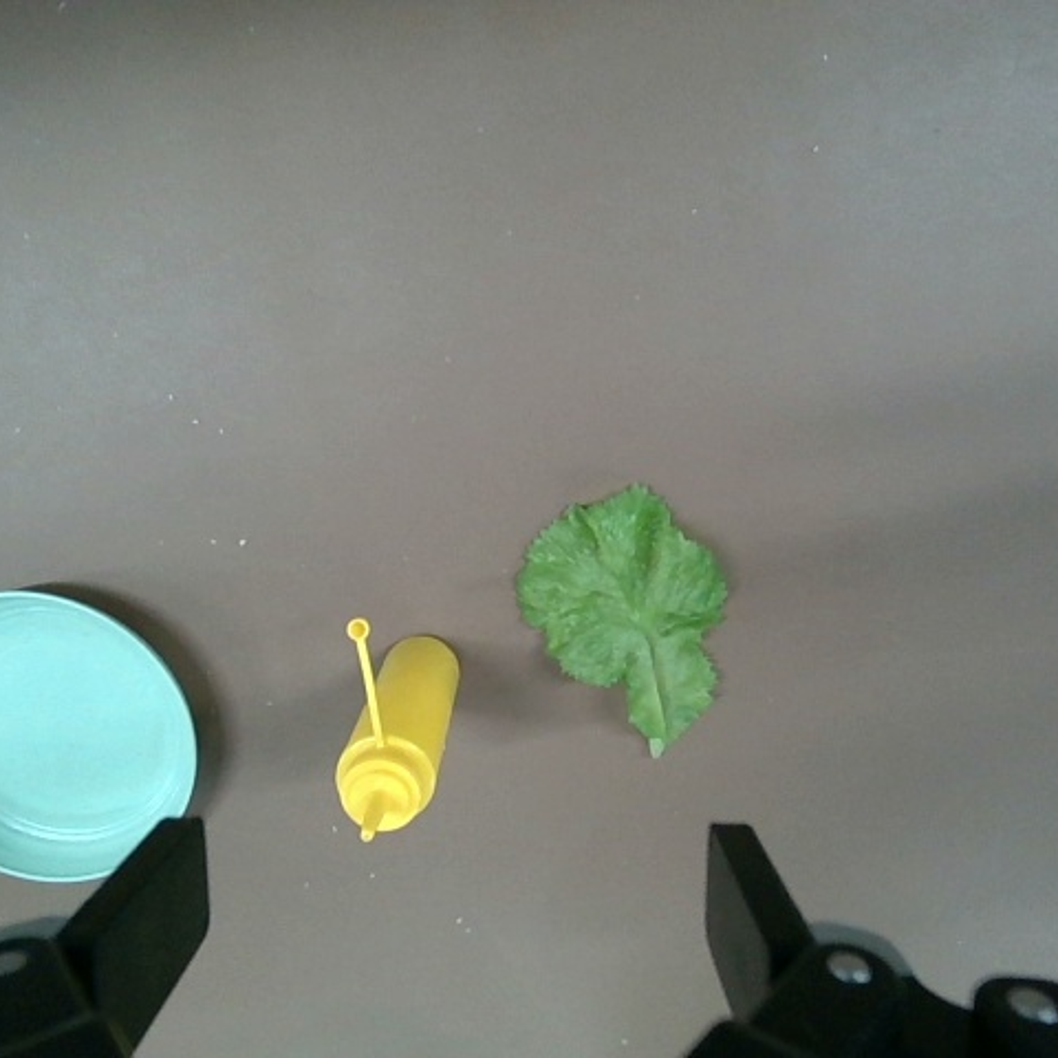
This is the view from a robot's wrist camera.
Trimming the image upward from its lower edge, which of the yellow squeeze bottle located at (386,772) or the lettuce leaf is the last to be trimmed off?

the lettuce leaf

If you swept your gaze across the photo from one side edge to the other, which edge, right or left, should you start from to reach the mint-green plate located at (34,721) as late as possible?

right

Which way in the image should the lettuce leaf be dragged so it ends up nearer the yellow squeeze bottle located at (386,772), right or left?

left

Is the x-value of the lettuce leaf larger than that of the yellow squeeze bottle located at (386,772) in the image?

yes

